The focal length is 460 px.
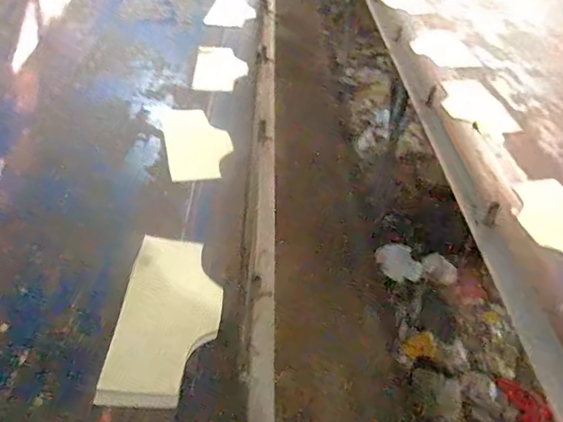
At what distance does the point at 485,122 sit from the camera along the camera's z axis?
142.7 centimetres

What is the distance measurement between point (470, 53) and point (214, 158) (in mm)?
1186

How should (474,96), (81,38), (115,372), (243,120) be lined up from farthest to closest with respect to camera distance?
(81,38)
(474,96)
(243,120)
(115,372)

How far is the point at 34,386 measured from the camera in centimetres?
68.0

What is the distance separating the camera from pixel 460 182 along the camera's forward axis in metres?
1.20

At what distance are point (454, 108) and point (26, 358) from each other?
52.43 inches

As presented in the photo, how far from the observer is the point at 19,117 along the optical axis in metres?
1.26

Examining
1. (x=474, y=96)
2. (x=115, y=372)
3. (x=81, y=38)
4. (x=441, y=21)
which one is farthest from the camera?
(x=441, y=21)

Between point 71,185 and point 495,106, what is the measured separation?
126.5 cm

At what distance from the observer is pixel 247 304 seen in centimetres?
81.9

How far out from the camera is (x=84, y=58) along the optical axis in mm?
1592

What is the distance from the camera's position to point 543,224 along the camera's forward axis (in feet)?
3.69

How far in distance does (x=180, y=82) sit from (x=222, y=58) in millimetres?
225

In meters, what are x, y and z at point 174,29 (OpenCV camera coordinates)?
(-0.432, -0.724, 1.850)

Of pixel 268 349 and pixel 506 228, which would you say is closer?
pixel 268 349

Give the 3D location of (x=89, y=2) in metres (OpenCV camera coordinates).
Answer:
(-0.834, -0.903, 1.978)

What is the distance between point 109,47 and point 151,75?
29.0 cm

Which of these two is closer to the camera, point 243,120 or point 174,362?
point 174,362

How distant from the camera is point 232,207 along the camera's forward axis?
103.2 centimetres

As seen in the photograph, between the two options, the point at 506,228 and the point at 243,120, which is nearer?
the point at 506,228

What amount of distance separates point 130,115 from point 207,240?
0.57 meters

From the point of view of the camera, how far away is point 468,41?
1958 mm

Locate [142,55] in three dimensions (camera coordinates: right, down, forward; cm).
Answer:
(-50.1, -55.5, 164.4)
